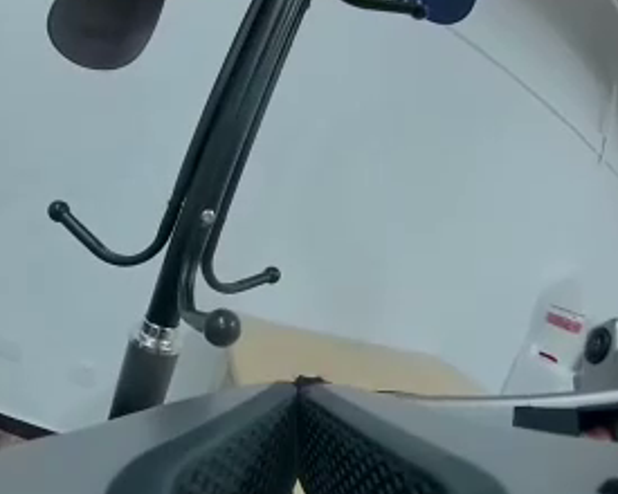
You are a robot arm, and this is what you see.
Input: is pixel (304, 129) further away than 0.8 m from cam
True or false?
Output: true
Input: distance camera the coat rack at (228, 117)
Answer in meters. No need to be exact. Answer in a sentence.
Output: In camera coordinates, the coat rack at (228, 117) has a depth of 0.3 m.
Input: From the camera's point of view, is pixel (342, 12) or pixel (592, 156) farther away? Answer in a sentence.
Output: Of the pair pixel (592, 156) and pixel (342, 12), the one farther out is pixel (592, 156).
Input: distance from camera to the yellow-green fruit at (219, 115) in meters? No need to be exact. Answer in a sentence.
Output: I don't see a yellow-green fruit.
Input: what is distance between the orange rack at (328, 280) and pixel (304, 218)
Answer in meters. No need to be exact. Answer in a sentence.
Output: There isn't an orange rack in this view.
